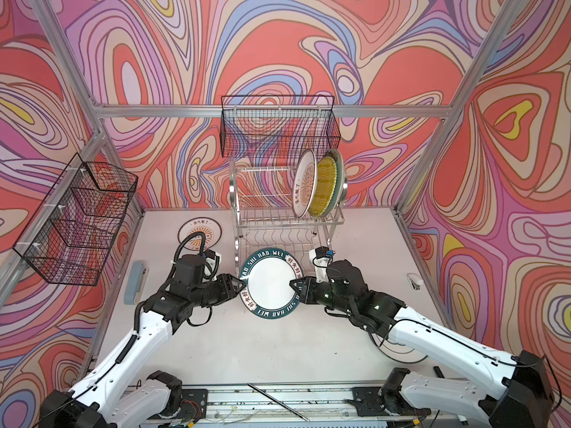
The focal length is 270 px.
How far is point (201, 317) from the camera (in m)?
0.679
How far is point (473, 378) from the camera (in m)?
0.449
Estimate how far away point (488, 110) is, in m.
0.798
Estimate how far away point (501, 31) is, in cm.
73.2
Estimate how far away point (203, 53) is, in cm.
80.9
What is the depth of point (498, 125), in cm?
75.8
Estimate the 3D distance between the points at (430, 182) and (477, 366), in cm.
81.7
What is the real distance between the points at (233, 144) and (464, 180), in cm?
79.5
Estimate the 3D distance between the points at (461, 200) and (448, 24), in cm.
51.1
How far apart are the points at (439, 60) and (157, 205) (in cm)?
117.0
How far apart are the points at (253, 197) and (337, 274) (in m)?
0.745
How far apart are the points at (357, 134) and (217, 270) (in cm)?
73.5
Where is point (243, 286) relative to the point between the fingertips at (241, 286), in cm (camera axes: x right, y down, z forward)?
0.8, -0.5, -2.8
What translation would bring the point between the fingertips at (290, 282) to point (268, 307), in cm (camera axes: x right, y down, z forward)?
-6.2, 7.3, 0.7
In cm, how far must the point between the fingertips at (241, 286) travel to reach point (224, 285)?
11.0
